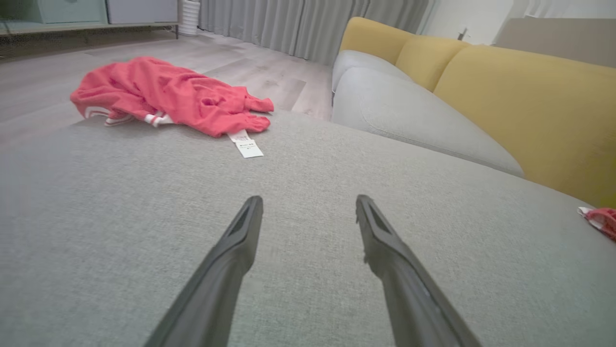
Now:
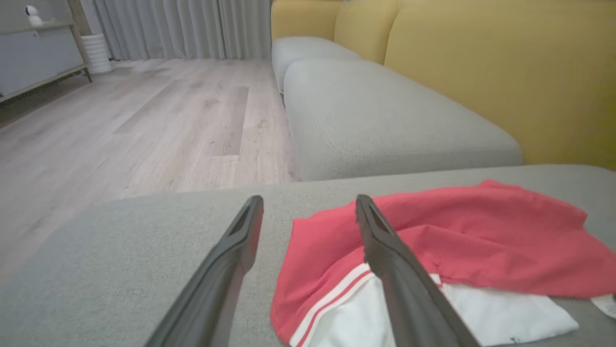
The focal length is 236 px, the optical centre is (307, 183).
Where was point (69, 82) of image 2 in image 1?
[159, 33]
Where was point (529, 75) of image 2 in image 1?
[550, 117]
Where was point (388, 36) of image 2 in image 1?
[444, 69]
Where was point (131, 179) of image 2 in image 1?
hidden
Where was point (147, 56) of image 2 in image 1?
[228, 33]
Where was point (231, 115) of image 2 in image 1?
[284, 97]
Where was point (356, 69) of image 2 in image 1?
[405, 84]
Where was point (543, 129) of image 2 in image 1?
[549, 164]
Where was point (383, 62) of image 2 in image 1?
[432, 90]
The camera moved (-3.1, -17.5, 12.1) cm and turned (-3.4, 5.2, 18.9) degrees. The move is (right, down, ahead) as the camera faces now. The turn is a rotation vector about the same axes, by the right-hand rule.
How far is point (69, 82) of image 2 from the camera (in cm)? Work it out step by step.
In image 1: (159, 33)
Lens distortion: too large to triangulate
Depth by eye ≈ 212.9 cm
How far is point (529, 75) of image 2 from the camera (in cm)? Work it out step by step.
In image 1: (550, 117)
Lens distortion: too large to triangulate
Depth by eye ≈ 62.4 cm
